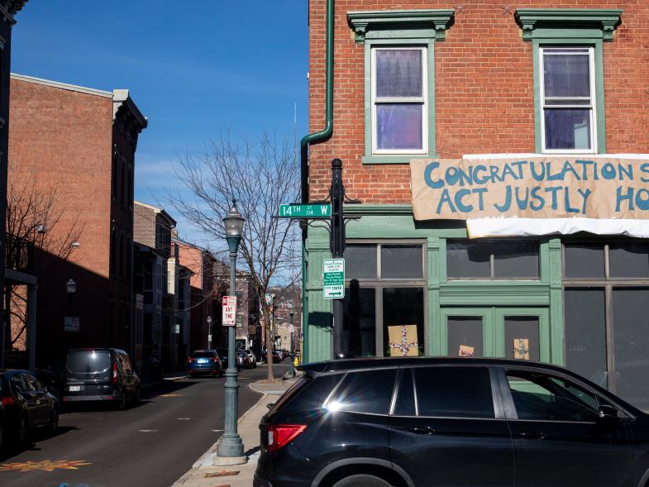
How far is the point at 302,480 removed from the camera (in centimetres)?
842

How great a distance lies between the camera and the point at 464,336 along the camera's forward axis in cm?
1460

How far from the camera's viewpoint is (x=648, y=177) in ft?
47.8

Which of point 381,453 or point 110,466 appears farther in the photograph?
point 110,466

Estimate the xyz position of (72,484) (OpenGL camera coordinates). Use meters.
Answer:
(-3.54, -3.38, -13.31)

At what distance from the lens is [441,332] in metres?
14.5

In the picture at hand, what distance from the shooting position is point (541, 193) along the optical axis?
572 inches

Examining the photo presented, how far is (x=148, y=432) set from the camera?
68.1 feet

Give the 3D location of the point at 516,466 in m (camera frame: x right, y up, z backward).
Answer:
(1.72, -2.00, -8.45)

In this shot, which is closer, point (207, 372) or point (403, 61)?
point (403, 61)

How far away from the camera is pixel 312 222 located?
585 inches

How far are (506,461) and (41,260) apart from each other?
38887 millimetres

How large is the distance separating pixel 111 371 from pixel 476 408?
1996cm

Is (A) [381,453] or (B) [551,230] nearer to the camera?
(A) [381,453]

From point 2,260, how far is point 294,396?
2283 cm

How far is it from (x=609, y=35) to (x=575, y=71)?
772mm

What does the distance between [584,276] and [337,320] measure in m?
4.37

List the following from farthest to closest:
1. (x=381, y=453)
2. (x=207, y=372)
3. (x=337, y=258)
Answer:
(x=207, y=372)
(x=337, y=258)
(x=381, y=453)

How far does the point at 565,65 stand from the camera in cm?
1505

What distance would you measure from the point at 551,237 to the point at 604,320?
153cm

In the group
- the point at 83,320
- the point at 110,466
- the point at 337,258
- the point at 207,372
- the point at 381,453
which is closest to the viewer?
the point at 381,453

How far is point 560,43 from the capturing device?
49.2 ft

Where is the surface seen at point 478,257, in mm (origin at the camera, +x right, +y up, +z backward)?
(2412, -220, -14739)
